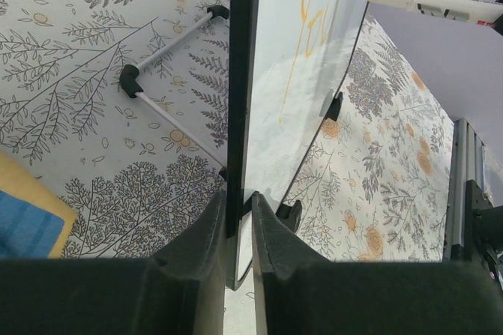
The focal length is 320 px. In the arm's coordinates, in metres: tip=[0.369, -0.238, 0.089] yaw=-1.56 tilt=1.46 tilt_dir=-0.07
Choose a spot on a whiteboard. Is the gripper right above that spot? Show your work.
Whiteboard: pixel (309, 14)
Where the gripper would land: (241, 199)
Error right in the image ≈ -0.012 m, after correcting for the viewing angle (in raw pixels, the point is right of the landing spot)
Error up in the image ≈ 0.050 m
Image right, in the arm's axes = (cos(yaw), sin(yaw)) = (cos(-1.56), sin(-1.56)) = (0.011, -1.000)
Image up, in the arm's axes = (-sin(yaw), cos(yaw)) = (1.000, 0.011)
Move = error right × image right + error up × image up = -0.012 × (0.011, -1.000) + 0.050 × (1.000, 0.011) = (0.050, 0.013) m
New position = tip + move = (0.369, -0.238) + (0.050, 0.013) = (0.419, -0.225) m
Distance to move = √(0.050² + 0.013²) = 0.052 m
Lined up (within 0.02 m)? 0.052 ≥ 0.02, so no
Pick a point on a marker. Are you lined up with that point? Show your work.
Marker: pixel (450, 7)
Where the gripper would land: (241, 199)
Error right in the image ≈ 0.055 m
Error up in the image ≈ 0.077 m
Image right, in the arm's axes = (cos(yaw), sin(yaw)) = (cos(-1.56), sin(-1.56)) = (0.011, -1.000)
Image up, in the arm's axes = (-sin(yaw), cos(yaw)) = (1.000, 0.011)
Move = error right × image right + error up × image up = 0.055 × (0.011, -1.000) + 0.077 × (1.000, 0.011) = (0.078, -0.054) m
New position = tip + move = (0.369, -0.238) + (0.078, -0.054) = (0.447, -0.292) m
Distance to move = √(0.078² + (-0.054)²) = 0.095 m
Lined up (within 0.02 m)? 0.095 ≥ 0.02, so no
